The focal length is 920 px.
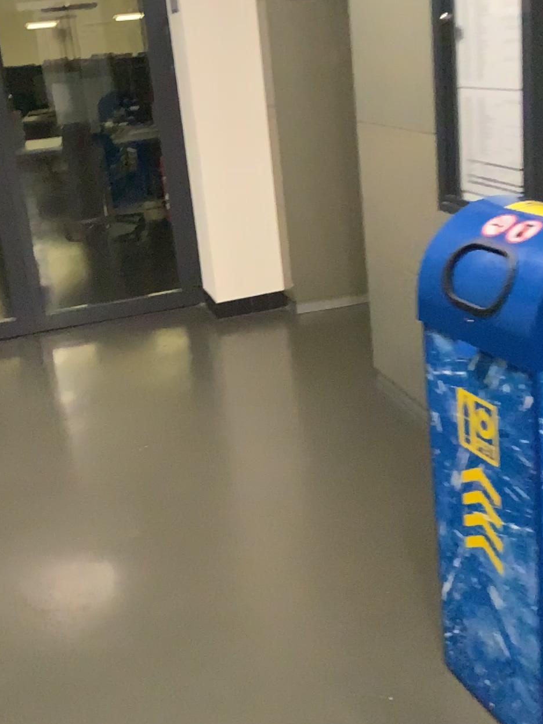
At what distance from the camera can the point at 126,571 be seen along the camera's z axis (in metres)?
2.68

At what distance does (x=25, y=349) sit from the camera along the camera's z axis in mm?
4620

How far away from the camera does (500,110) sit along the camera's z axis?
254 cm

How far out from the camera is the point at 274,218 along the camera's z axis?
4.70m

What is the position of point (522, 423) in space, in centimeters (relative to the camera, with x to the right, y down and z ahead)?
(46, 11, 171)

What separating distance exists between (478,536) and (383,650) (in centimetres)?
53

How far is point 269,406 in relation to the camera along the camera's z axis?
3.68m

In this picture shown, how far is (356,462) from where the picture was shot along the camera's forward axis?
3.16 meters

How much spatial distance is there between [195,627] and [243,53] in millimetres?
3058

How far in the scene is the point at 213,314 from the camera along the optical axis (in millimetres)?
4908

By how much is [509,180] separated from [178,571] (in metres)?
1.46

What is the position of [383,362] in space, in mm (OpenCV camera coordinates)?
(480, 1, 3979)

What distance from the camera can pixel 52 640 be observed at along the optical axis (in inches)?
94.7

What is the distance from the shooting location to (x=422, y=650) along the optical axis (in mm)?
2254

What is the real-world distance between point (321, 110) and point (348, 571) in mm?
2607

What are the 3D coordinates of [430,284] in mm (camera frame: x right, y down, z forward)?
(331, -162, 1908)
